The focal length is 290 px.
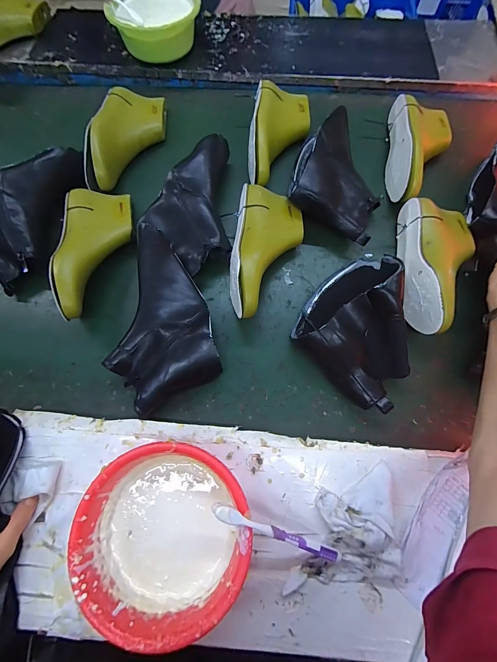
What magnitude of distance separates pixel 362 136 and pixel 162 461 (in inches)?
28.45

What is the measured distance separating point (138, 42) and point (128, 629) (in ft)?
3.192

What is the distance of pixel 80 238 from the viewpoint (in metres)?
0.477

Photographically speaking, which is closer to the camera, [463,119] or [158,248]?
[158,248]

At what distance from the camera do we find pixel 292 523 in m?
0.386

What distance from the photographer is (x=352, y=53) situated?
65.3 cm

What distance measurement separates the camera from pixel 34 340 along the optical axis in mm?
496

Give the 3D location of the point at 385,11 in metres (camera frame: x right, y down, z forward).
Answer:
(0.489, -1.145, 1.052)

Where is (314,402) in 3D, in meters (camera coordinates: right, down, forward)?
(0.104, 0.111, 0.456)

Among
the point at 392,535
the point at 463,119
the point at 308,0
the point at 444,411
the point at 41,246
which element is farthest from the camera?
the point at 308,0

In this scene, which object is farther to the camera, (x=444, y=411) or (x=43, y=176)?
(x=43, y=176)

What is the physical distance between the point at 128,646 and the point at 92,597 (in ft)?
0.190

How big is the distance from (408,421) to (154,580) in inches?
15.91

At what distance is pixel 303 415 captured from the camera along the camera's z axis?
1.470 feet

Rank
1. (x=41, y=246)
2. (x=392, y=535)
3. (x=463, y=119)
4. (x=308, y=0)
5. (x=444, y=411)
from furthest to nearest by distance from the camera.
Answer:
1. (x=308, y=0)
2. (x=463, y=119)
3. (x=41, y=246)
4. (x=444, y=411)
5. (x=392, y=535)

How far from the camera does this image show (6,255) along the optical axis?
1.627 ft

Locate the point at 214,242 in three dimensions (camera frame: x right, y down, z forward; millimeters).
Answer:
(-56, -148, 489)

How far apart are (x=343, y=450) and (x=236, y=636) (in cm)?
25.7

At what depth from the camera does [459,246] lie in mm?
489

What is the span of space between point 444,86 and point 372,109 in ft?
0.547

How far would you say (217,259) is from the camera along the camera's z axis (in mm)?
529

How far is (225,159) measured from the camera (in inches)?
22.32
